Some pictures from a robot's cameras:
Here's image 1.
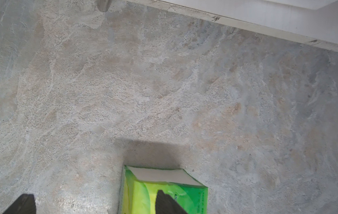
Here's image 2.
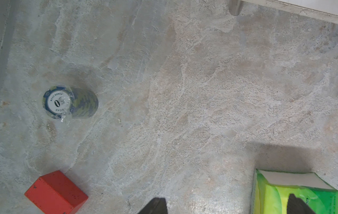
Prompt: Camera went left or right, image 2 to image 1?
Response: right

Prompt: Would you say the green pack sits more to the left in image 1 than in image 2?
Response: yes

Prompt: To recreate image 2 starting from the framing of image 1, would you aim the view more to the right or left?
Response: left

